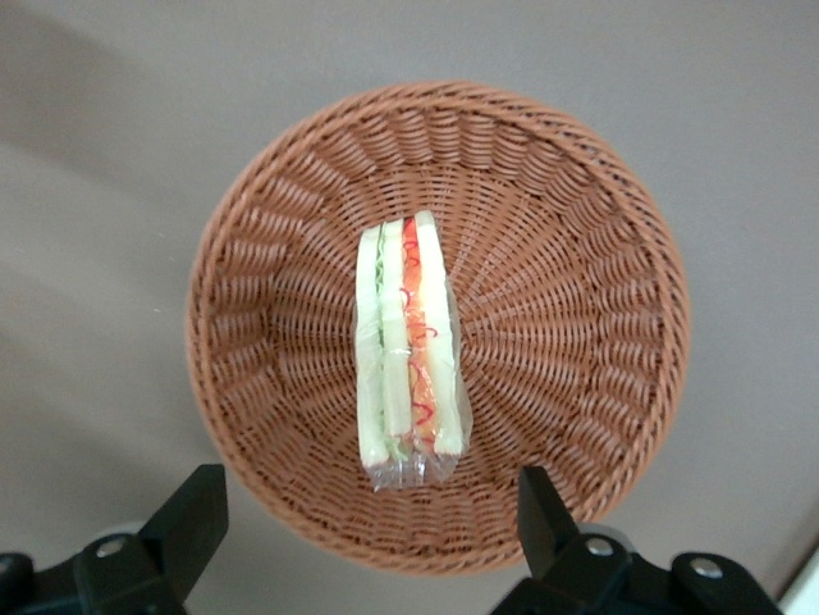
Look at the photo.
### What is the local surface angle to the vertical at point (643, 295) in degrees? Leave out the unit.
28

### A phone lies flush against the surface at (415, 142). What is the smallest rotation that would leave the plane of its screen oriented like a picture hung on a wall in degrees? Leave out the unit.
27

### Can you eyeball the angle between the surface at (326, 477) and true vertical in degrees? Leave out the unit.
33

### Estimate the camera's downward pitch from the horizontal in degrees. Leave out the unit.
82

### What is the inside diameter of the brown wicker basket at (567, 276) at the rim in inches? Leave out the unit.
11

